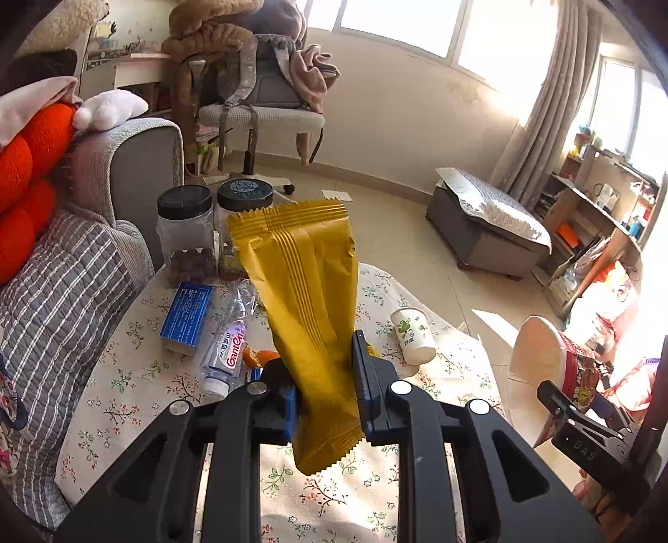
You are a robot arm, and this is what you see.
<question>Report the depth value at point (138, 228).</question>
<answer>37.0 cm</answer>
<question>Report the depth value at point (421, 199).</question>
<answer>173.1 cm</answer>
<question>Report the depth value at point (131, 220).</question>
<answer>34.8 cm</answer>
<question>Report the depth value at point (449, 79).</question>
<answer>116.9 cm</answer>
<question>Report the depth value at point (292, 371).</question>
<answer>8.8 cm</answer>
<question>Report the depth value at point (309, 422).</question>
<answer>9.0 cm</answer>
